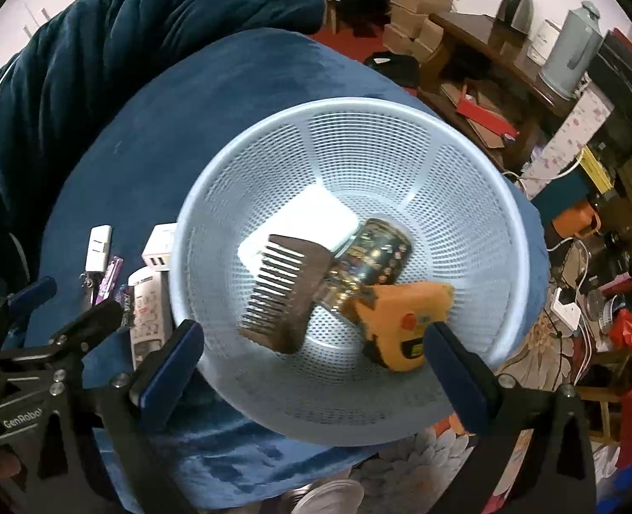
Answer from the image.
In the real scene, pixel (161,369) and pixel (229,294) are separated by 142 mm, point to point.
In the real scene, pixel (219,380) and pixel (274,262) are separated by 95 mm, point to point.
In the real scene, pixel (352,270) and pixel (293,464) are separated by 186 mm, point to point.
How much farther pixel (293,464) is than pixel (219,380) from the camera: 40 mm.
